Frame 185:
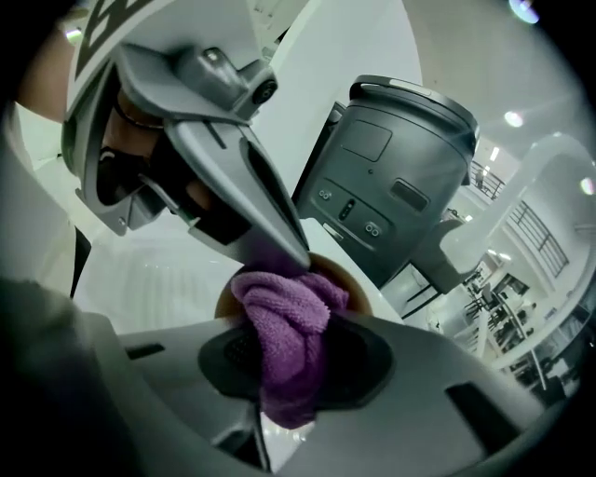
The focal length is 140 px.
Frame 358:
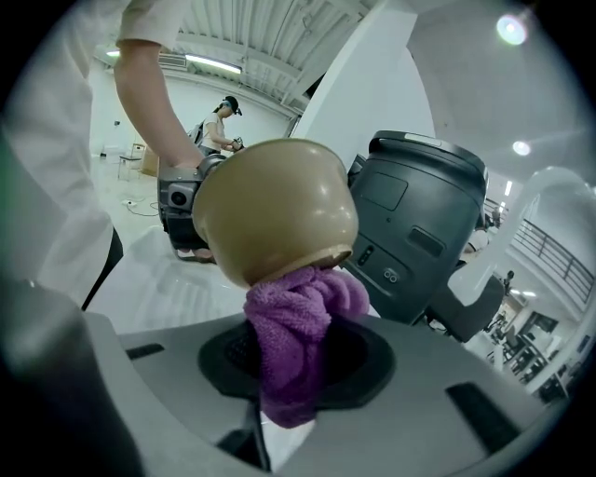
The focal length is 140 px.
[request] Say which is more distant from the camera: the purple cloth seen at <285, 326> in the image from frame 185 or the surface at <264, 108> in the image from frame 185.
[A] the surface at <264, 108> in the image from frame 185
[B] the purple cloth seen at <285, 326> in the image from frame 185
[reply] A
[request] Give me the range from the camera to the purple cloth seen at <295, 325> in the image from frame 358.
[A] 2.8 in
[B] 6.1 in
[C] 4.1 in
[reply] A
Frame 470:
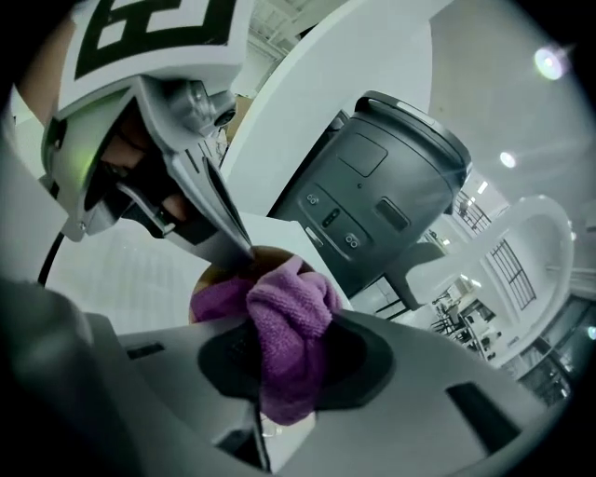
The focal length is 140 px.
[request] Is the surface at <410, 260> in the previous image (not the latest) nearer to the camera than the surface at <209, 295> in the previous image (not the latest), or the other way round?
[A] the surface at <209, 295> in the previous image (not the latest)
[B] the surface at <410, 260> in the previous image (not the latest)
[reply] A
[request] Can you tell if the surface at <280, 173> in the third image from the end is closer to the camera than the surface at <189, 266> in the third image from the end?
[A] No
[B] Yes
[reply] A
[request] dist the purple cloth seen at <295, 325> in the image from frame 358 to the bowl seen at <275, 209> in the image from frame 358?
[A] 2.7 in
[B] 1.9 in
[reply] A
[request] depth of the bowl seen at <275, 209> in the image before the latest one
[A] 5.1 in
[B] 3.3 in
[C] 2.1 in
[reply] B
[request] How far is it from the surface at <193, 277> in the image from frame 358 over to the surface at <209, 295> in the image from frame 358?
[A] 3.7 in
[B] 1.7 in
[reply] B
